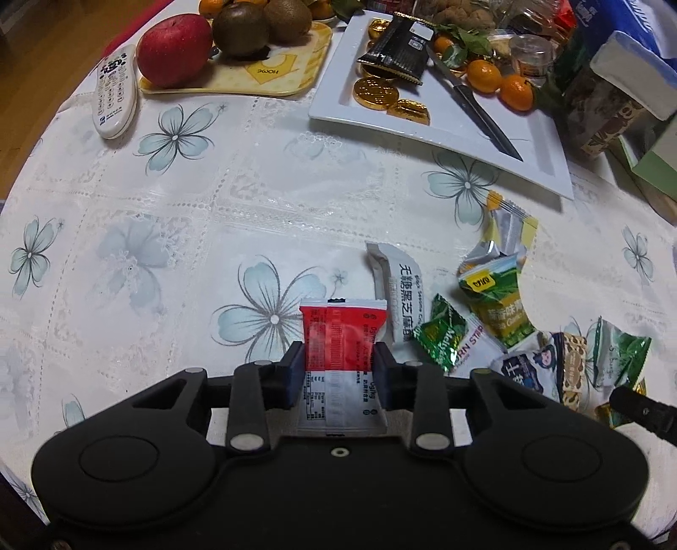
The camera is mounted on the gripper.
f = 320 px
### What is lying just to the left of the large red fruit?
A white remote control is lying just to the left of it.

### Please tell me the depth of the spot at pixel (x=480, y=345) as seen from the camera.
17.7 centimeters

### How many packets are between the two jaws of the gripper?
There is one packet between the jaws.

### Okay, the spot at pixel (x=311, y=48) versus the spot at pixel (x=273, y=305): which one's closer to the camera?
The spot at pixel (x=273, y=305)

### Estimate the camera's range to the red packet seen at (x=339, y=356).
15.3 centimeters

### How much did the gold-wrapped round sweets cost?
Can't tell from the photo

